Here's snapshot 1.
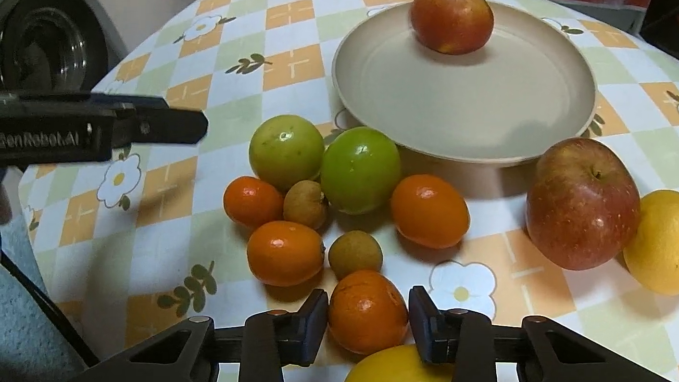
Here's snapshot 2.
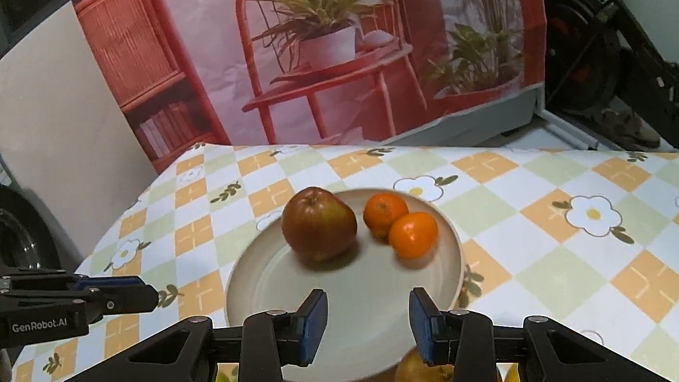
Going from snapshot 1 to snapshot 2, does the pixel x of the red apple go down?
yes
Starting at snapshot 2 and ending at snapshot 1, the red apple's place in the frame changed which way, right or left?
right
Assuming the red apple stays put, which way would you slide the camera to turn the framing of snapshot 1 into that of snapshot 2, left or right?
right
